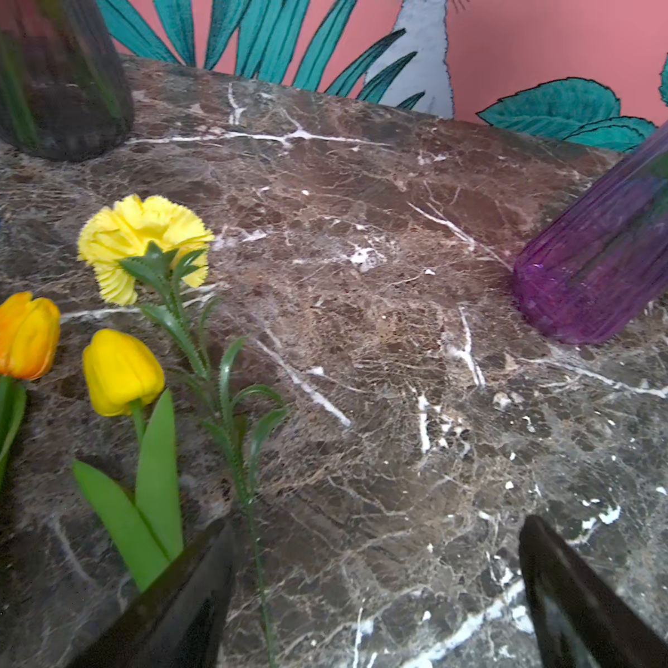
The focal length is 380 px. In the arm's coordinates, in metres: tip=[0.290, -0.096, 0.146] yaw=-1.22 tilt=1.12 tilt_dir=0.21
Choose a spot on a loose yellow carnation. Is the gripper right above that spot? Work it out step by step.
Loose yellow carnation: pixel (145, 242)
Where the gripper would land: (304, 576)
Offset right in the image ≈ -0.119 m
Offset up in the image ≈ 0.157 m
Image right, in the arm's axes = (cos(yaw), sin(yaw)) = (cos(-1.22), sin(-1.22)) = (0.344, -0.939)
Image up, in the arm's axes = (-sin(yaw), cos(yaw)) = (0.939, 0.344)
Move = offset right * image right + offset up * image up = -0.119 * (0.344, -0.939) + 0.157 * (0.939, 0.344) = (0.106, 0.166) m
Target = tip + move = (0.290, -0.096) + (0.106, 0.166) = (0.396, 0.070) m
Length of the move = sqrt(0.106^2 + 0.166^2) = 0.197 m
Lined up (within 0.02 m)? 0.197 >= 0.02, so no
